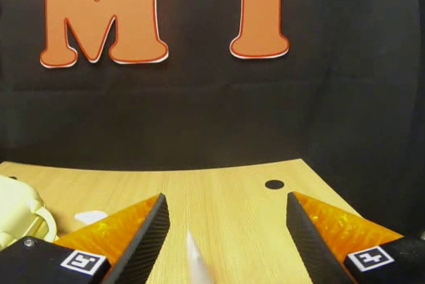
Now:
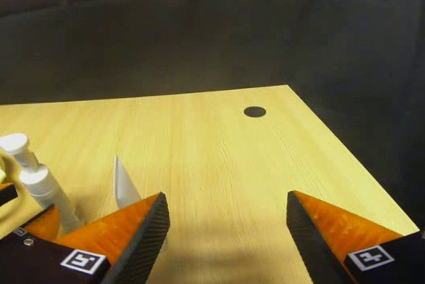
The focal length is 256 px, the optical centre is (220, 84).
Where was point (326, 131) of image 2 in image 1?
[336, 198]
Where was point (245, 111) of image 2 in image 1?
[266, 184]
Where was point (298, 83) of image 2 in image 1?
[311, 158]
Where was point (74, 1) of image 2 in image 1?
[115, 86]
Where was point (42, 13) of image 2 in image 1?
[83, 91]
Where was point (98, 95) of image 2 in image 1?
[132, 167]
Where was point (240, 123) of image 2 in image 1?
[262, 193]
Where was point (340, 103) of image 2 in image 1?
[348, 171]
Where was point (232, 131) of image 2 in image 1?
[256, 200]
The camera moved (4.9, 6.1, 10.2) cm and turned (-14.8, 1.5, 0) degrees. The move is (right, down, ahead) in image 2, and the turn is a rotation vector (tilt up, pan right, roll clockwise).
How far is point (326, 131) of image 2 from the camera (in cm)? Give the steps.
Same point in image 1: (336, 198)
Lens distortion: too large to triangulate
Depth by eye ≈ 49.6 cm
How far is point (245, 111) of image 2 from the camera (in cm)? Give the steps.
Same point in image 1: (266, 184)
Lens distortion: too large to triangulate
Depth by eye ≈ 59.3 cm
